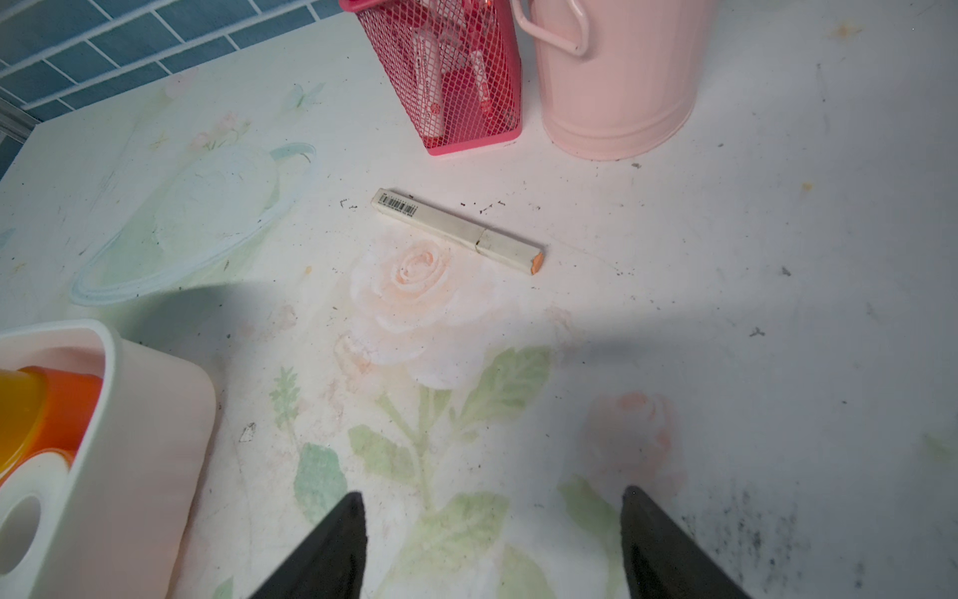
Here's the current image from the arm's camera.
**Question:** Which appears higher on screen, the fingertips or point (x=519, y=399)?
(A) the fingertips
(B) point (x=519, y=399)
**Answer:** (B) point (x=519, y=399)

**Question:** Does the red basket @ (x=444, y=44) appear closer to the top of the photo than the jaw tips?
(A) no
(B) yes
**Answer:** (B) yes

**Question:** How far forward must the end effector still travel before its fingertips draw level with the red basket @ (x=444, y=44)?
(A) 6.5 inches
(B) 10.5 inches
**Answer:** (A) 6.5 inches

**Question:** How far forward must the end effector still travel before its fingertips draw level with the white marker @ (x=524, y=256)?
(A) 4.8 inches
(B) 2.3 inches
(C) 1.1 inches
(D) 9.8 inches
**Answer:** (A) 4.8 inches

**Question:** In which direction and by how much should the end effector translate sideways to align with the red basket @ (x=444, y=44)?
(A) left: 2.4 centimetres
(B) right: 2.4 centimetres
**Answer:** (A) left: 2.4 centimetres

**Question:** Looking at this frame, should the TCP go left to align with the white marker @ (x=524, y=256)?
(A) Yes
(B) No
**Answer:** (B) No

